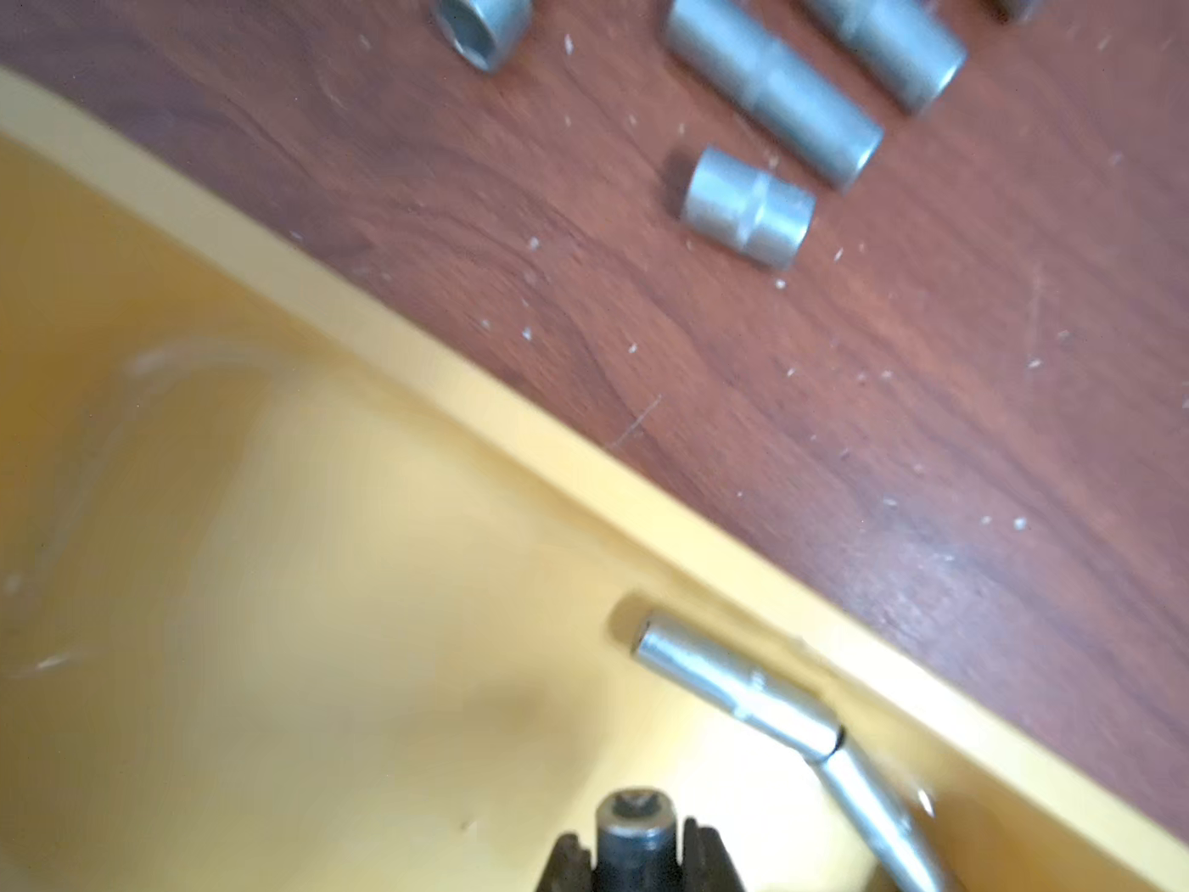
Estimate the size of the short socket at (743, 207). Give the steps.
Real size: about 2.4 cm
Edge pixels: (690, 181), (803, 238)
Size in pixels = sqrt((803 - 690)^2 + (238 - 181)^2) = 127 px
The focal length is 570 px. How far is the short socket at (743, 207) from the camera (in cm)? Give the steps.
Distance = focal length * real size / size in pixels = 570 * 2.4 / 127 = 10.8 cm
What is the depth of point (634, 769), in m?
0.12
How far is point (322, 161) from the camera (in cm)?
11.7
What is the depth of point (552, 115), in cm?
11.6
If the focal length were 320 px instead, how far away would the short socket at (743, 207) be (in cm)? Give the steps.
Distance = focal length * real size / size in pixels = 320 * 2.4 / 127 = 6.0 cm
